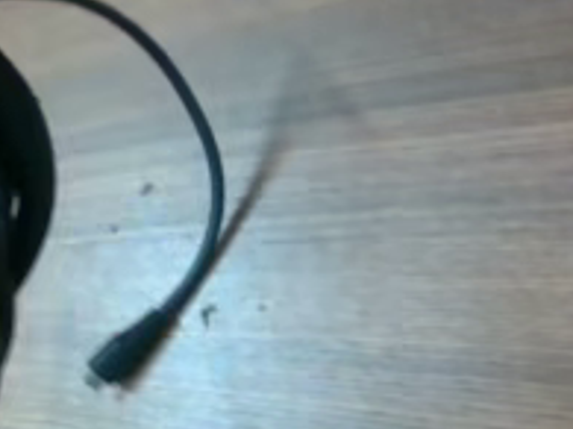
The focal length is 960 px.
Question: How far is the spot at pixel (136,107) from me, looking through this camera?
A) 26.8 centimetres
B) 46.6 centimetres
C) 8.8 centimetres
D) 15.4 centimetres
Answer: B

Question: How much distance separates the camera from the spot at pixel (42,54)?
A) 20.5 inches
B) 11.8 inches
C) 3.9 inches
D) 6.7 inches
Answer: A

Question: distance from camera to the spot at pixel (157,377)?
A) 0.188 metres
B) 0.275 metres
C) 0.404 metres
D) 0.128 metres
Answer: C

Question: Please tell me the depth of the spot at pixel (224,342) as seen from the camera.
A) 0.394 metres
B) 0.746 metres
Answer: A

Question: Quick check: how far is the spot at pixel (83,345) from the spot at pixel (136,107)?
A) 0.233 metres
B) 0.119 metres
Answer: B

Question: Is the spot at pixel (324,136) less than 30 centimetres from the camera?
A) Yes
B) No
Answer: B

